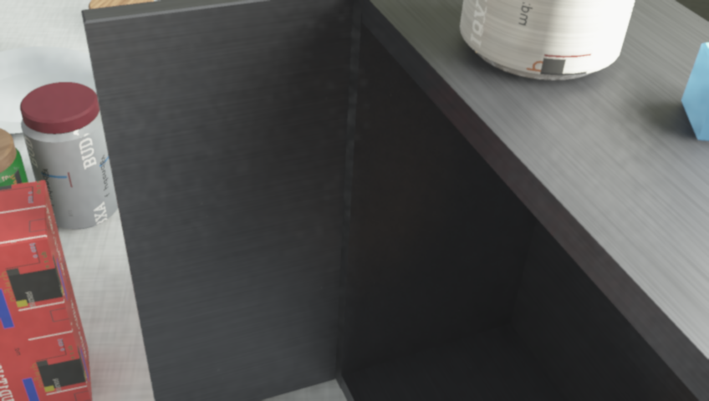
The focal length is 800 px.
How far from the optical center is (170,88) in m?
0.420

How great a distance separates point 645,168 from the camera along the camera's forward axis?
12.25 inches

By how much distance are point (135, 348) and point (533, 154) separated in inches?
17.47

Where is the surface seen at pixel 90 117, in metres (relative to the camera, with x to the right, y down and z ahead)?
(-0.231, -0.073, 0.699)

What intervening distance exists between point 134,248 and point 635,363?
33.0 cm

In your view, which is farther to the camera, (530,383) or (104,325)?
(104,325)

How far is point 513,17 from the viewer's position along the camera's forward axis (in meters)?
0.340

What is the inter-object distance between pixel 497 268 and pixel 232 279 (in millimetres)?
212

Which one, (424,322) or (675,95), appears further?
(424,322)

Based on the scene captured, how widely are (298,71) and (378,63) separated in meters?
0.046

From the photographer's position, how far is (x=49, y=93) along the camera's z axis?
71.1 centimetres

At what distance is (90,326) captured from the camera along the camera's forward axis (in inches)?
26.39

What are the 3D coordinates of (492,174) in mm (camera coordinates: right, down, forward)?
(95, -18, 547)

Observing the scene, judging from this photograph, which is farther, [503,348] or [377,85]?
[503,348]

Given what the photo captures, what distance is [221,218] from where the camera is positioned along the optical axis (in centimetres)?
48.9

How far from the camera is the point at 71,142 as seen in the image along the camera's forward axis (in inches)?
27.29

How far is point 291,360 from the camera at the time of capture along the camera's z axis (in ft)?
1.970

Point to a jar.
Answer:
(69,152)
